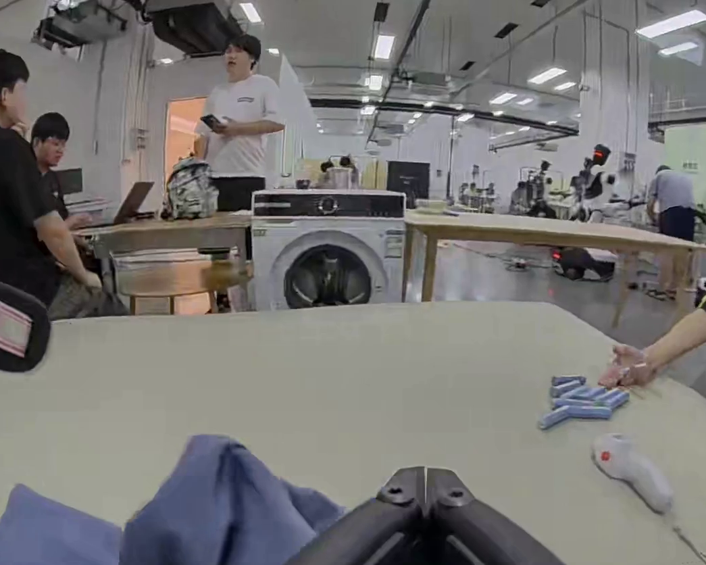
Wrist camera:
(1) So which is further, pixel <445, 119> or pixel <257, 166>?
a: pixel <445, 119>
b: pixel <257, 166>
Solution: a: pixel <445, 119>
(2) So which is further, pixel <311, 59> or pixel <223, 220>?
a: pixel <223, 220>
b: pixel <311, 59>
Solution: b: pixel <311, 59>
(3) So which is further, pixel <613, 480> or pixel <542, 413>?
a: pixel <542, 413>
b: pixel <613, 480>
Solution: a: pixel <542, 413>
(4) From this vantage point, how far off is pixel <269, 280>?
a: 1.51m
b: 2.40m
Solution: a: 1.51m
